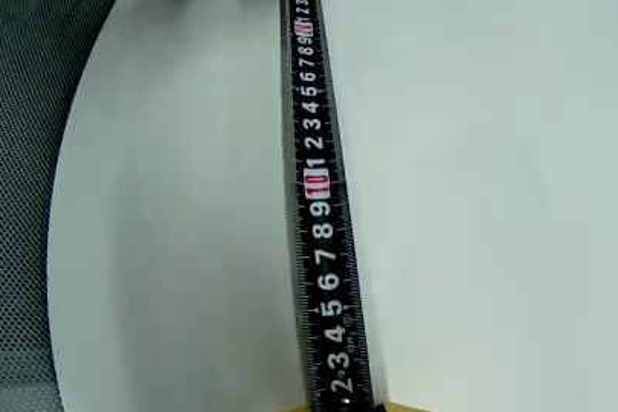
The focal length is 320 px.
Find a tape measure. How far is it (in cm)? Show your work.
Pixel: (325, 267)
Opposite edges: (292, 212), (348, 205)
Span in the image = √((348 - 292)² + (212 - 205)²) = 56 px
Real span ≈ 2.2 cm
Depth = focal length × real span / span in the image = 320 × 2.2 / 56 = 12.6 cm
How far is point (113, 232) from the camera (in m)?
0.137
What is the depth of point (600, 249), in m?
0.140
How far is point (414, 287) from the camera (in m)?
0.135
